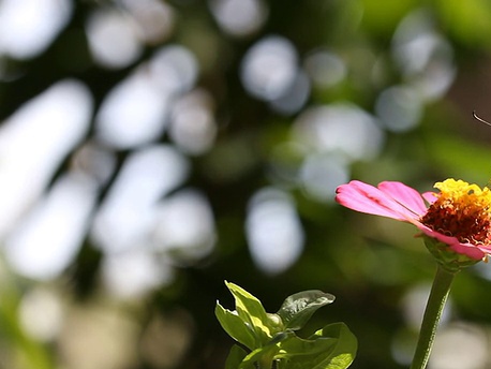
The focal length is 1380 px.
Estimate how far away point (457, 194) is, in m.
0.38
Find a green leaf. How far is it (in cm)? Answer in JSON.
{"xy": [254, 315], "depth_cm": 31.1}
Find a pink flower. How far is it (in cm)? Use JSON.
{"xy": [471, 224], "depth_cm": 38.0}
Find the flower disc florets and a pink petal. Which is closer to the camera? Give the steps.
Flower disc florets: at (464, 211), depth ≈ 38.0 cm
Pink petal: at (371, 201), depth ≈ 34.4 cm
Comparison: 34.4 < 38.0
Closer: pink petal
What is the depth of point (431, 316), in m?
0.33
